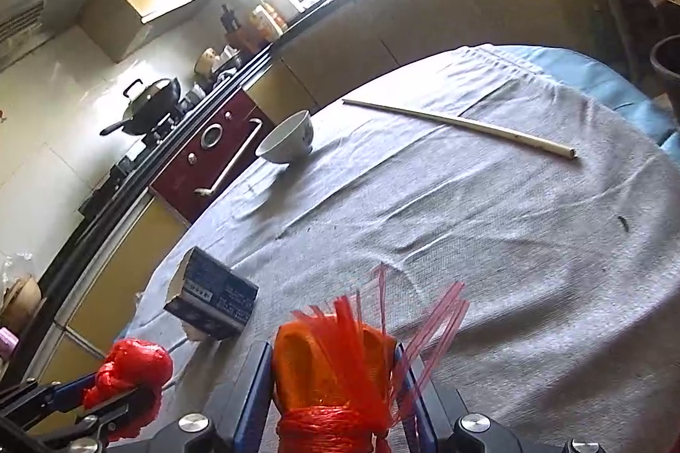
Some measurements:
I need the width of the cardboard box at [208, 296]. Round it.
4 inches, roughly.
